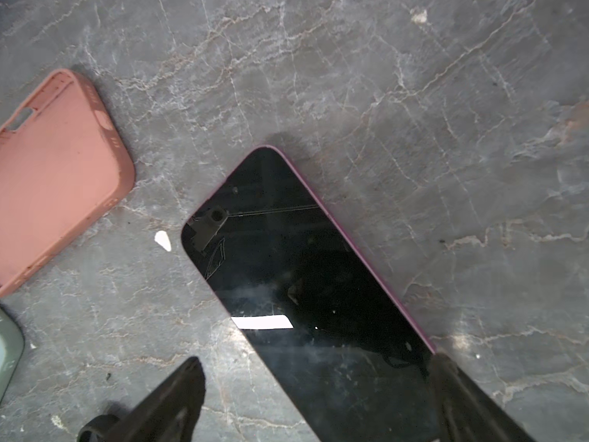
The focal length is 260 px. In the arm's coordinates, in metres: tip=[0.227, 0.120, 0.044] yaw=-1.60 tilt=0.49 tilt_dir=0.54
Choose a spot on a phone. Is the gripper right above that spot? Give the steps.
Phone: pixel (295, 282)
Spot straight below the gripper: (329, 333)
Error right in the picture ≈ -0.017 m
Error up in the picture ≈ 0.023 m
Picture right, in the arm's axes = (cos(yaw), sin(yaw)) = (cos(-1.60), sin(-1.60)) = (-0.029, -1.000)
Picture up, in the arm's axes = (-sin(yaw), cos(yaw)) = (1.000, -0.029)
Move = error right * picture right + error up * picture up = -0.017 * (-0.029, -1.000) + 0.023 * (1.000, -0.029) = (0.023, 0.016) m
New position = tip + move = (0.227, 0.120) + (0.023, 0.016) = (0.250, 0.136) m
Distance to move = sqrt(0.023^2 + 0.016^2) = 0.028 m
Lined up (within 0.02 m)? 0.028 >= 0.02, so no
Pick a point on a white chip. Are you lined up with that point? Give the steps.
White chip: pixel (163, 241)
Spot straight below the gripper: (329, 333)
Error right in the picture ≈ -0.098 m
Error up in the picture ≈ 0.037 m
Picture right, in the arm's axes = (cos(yaw), sin(yaw)) = (cos(-1.60), sin(-1.60)) = (-0.029, -1.000)
Picture up, in the arm's axes = (-sin(yaw), cos(yaw)) = (1.000, -0.029)
Move = error right * picture right + error up * picture up = -0.098 * (-0.029, -1.000) + 0.037 * (1.000, -0.029) = (0.040, 0.097) m
New position = tip + move = (0.227, 0.120) + (0.040, 0.097) = (0.267, 0.217) m
Distance to move = sqrt(0.040^2 + 0.097^2) = 0.105 m
Lined up (within 0.02 m)? 0.105 >= 0.02, so no
